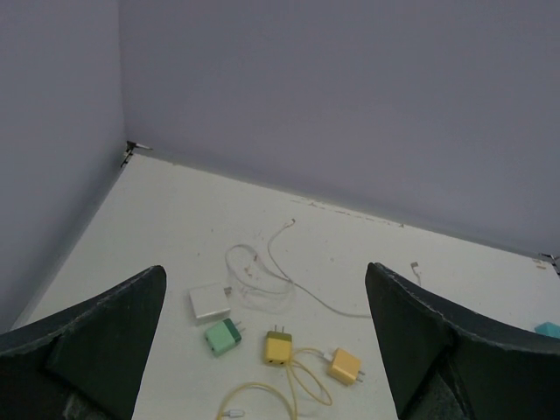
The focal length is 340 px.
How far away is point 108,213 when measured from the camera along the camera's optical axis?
0.635 meters

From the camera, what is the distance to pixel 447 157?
0.737 metres

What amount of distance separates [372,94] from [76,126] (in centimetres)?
52.9

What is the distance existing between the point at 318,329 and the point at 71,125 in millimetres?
533

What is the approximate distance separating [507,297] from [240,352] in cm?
62.7

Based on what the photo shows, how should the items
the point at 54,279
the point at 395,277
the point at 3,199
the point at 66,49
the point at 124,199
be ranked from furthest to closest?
the point at 124,199, the point at 54,279, the point at 66,49, the point at 3,199, the point at 395,277

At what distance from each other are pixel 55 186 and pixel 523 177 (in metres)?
0.931

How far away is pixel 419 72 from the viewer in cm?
61.5

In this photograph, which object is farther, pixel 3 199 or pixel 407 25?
pixel 407 25

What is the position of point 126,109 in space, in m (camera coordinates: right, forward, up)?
(-0.342, 0.728, 0.222)

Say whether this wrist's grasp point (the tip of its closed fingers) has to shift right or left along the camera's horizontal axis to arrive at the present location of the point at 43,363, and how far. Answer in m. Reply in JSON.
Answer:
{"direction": "left", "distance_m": 0.043}

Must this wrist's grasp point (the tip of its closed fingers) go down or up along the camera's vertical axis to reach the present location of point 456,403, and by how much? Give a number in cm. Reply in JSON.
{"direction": "down", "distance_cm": 1.8}

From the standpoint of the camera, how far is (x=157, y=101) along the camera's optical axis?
2.317 ft

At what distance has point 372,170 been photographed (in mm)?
779

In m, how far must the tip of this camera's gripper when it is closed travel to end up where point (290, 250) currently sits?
0.549

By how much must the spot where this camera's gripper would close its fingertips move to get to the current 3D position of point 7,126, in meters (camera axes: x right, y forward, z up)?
(-0.329, 0.260, 0.129)

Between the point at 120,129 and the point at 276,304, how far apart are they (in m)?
0.506

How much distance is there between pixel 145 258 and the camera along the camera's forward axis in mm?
595

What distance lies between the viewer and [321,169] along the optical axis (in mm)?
790

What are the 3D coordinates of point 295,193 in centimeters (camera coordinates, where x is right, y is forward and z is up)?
(2.3, 82.1, 4.6)

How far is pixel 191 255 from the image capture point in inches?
24.60

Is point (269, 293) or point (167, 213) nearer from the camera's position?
point (269, 293)

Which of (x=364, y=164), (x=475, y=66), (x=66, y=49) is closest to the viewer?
(x=66, y=49)

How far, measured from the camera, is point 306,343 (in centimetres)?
57.4

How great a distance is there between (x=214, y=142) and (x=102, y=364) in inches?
27.91

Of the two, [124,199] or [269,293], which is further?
[124,199]

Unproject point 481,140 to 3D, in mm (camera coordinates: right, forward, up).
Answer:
(407, 702, 150)
